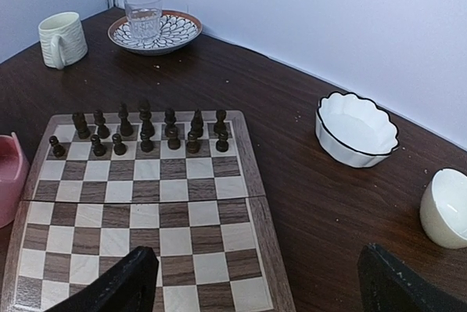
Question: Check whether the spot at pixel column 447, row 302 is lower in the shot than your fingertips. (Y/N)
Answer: Y.

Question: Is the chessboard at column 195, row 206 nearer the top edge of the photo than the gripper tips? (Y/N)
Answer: Y.

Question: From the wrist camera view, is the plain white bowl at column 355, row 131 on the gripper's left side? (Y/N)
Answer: N.

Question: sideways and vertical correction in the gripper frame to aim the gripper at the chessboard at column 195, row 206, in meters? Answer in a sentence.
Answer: In gripper coordinates, pointing the fingers straight at the chessboard at column 195, row 206 calls for a shift of 0.062 m to the left and 0.098 m down.

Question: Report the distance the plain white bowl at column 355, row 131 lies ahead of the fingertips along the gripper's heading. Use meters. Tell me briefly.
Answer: About 0.317 m.

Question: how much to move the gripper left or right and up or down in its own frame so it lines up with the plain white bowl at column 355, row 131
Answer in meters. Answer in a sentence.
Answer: Go 0.166 m to the right and 0.096 m down.

